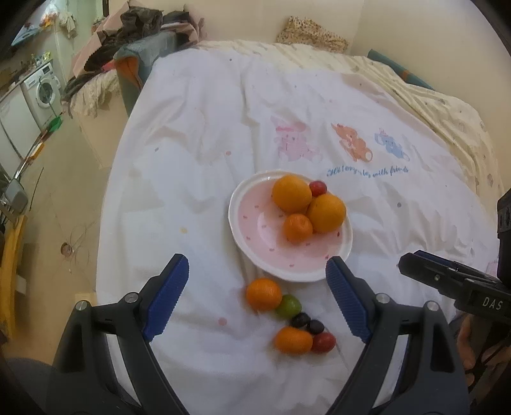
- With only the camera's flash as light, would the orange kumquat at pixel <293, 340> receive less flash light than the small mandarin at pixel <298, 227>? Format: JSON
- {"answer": "no"}
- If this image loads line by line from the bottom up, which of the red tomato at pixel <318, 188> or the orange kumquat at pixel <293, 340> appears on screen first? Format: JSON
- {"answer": "the orange kumquat"}
